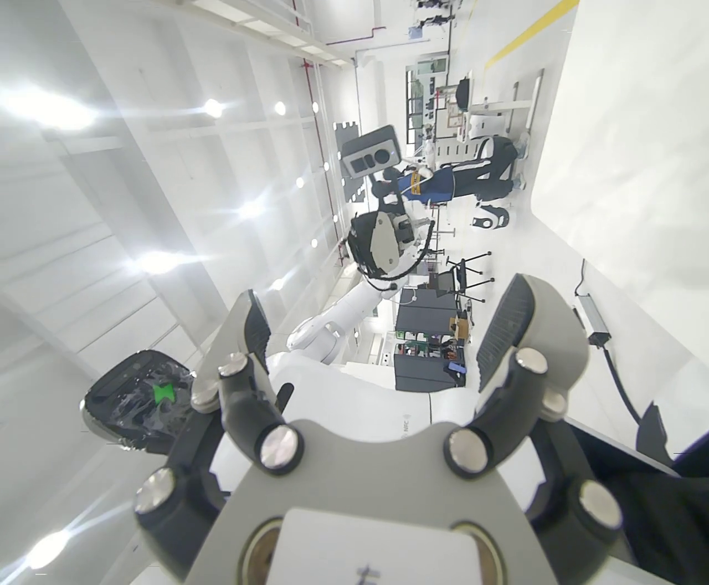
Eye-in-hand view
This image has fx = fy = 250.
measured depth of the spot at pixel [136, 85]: 12.6 ft
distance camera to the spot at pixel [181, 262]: 14.9 ft
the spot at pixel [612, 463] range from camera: 1.7 ft
